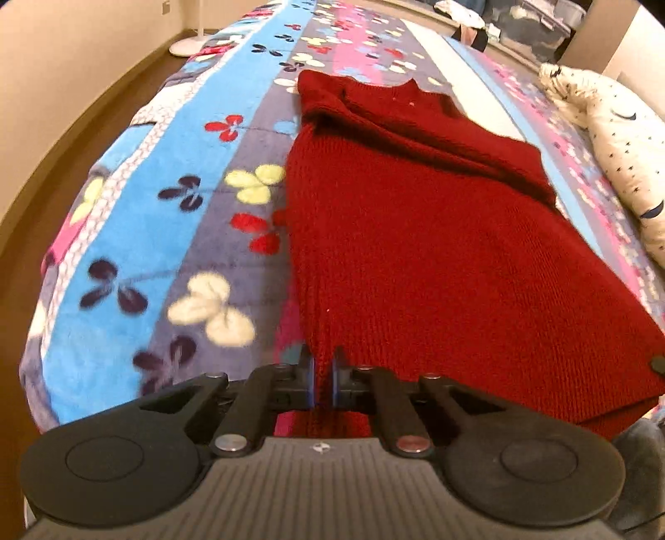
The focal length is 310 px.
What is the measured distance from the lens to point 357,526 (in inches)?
1.49

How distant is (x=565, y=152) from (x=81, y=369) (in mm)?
1226

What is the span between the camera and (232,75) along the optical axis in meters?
0.44

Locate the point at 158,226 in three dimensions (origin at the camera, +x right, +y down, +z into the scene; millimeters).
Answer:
(-161, -51, 270)

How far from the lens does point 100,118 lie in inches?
39.82

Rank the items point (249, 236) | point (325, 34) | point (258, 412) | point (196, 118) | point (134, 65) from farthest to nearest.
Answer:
point (134, 65), point (325, 34), point (196, 118), point (249, 236), point (258, 412)

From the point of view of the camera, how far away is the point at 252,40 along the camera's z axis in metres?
0.54

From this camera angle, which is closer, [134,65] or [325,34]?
[325,34]

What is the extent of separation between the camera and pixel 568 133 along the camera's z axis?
34.95 inches

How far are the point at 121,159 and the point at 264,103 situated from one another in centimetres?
22.8

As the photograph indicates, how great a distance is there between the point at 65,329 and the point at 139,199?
0.508 ft

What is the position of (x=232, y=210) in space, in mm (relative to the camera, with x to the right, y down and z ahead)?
(-91, -68, 298)

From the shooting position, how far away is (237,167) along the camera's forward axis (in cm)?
33.0

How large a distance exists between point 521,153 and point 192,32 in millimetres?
2148

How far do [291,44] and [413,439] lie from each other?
78.5 cm

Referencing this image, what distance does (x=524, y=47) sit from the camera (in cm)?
138.4

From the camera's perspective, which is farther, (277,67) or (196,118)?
(277,67)

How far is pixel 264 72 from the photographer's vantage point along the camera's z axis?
0.47m

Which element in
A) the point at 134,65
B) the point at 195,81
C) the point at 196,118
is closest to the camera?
the point at 196,118

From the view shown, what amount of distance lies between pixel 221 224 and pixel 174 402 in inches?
9.21

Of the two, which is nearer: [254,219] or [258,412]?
[258,412]

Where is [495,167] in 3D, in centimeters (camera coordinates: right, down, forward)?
(26.1, -16.9, 39.8)

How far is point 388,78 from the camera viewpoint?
57.6 cm
